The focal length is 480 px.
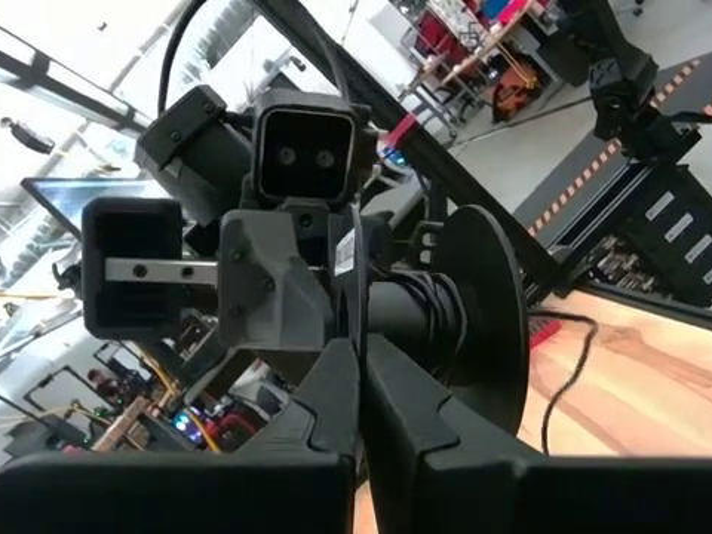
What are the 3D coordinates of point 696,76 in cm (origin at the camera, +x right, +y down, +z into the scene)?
(178.1, -100.1, 266.7)

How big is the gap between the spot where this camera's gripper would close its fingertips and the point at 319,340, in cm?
4.4

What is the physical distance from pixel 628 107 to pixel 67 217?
3.252 feet

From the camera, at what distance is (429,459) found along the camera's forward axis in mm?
62

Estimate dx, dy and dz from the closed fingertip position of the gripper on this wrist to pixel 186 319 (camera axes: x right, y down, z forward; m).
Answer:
(-0.082, 0.005, 0.113)

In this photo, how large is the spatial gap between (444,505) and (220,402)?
3.739 ft

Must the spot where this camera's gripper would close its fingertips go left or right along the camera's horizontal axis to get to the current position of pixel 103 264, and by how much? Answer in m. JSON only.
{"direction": "left", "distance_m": 0.107}

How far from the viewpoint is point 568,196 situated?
9.099 feet

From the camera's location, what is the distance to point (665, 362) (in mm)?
471

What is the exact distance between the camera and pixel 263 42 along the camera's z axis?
4.52 meters

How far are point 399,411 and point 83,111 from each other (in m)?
3.06

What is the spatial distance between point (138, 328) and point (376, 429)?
0.15m

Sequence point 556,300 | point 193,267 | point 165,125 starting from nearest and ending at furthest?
point 193,267
point 165,125
point 556,300

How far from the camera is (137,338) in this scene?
20.4 cm

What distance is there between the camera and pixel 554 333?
24.98 inches

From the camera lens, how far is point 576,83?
407.3 centimetres

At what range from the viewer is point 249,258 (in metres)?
0.19

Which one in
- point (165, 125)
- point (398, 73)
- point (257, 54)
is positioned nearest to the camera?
point (165, 125)

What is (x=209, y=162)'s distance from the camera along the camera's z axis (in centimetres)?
27.7

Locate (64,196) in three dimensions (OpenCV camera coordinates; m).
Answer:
(-0.617, -0.149, 0.967)

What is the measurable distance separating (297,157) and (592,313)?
50.6 centimetres

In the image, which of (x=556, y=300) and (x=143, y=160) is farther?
(x=556, y=300)

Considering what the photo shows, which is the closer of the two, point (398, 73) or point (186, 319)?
point (186, 319)

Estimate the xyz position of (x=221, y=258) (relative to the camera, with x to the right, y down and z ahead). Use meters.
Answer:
(-0.056, -0.003, 0.195)

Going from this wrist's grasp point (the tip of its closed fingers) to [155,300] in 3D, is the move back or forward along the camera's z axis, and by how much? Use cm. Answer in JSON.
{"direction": "forward", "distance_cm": 9.9}

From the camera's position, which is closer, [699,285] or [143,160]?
[143,160]
